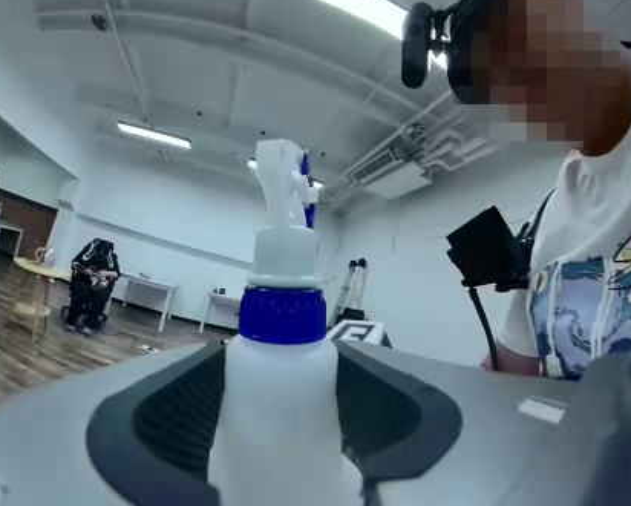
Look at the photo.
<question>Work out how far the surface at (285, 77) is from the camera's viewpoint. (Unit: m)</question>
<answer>Roughly 2.017 m from the viewpoint.</answer>
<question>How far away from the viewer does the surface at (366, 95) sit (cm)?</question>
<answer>I'd say 230.2 cm.</answer>
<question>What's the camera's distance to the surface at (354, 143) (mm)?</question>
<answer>I'd say 3191 mm.</answer>
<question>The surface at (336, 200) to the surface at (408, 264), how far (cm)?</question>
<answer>About 189.6 cm.</answer>
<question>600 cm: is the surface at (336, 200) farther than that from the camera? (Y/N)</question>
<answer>N</answer>
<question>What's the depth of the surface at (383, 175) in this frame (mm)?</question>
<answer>2982 mm, roughly.</answer>
